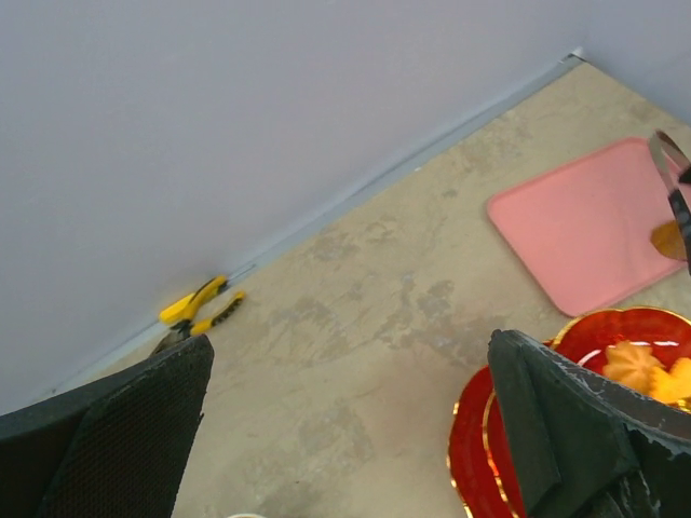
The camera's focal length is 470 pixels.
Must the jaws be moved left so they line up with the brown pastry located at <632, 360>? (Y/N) N.
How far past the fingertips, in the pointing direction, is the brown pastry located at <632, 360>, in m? 0.091
